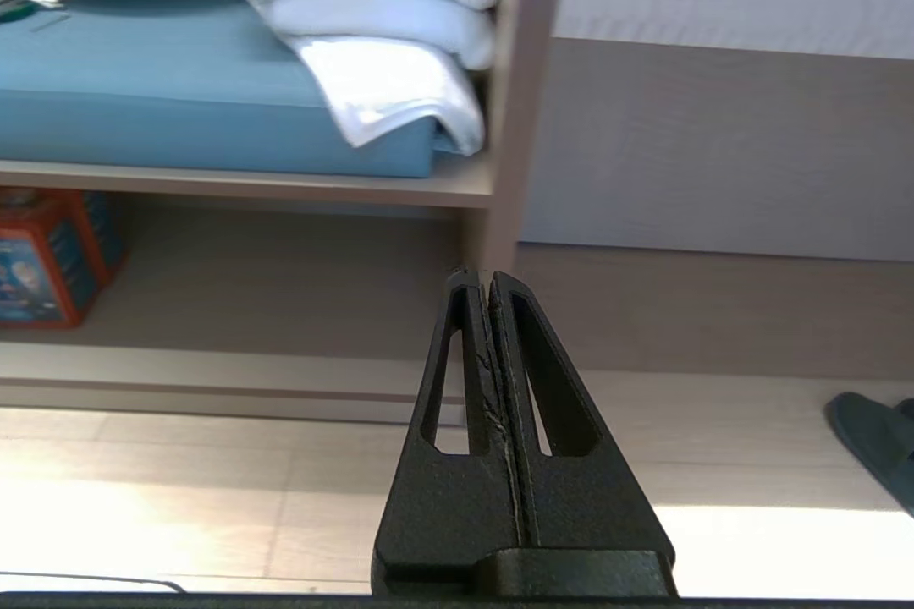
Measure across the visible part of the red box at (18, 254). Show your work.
Physical size ~ 19.8 cm
Endpoints: (0, 206), (47, 328)
Size in the image = sqrt((47 - 0)**2 + (328 - 206)**2) = 131 px
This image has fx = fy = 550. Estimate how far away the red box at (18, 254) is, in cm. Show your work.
Depth = focal length * physical size / size in the image = 550 * 19.8 / 131 = 83.1 cm
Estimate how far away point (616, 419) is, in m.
0.92
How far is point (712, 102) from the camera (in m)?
1.07
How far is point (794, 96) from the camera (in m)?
1.06
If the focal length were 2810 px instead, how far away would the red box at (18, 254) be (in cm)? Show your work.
Depth = focal length * physical size / size in the image = 2810 * 19.8 / 131 = 424.7 cm
